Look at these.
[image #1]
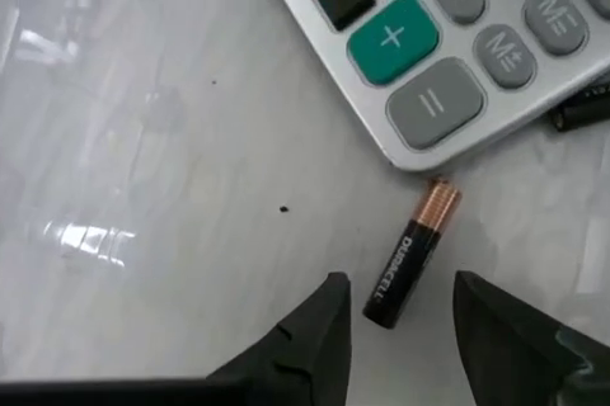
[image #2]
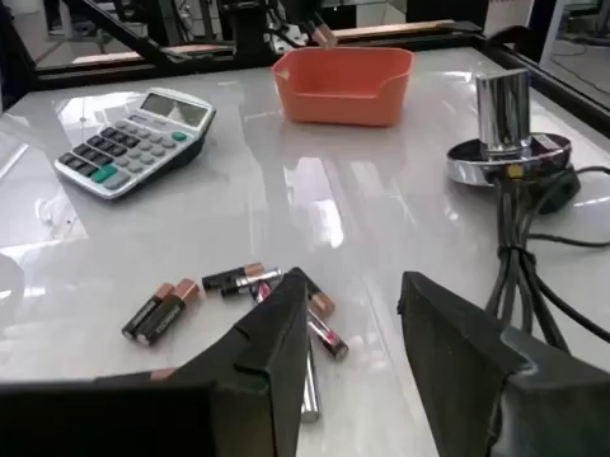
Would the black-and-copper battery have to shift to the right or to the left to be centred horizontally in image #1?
Left.
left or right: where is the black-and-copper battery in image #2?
Left.
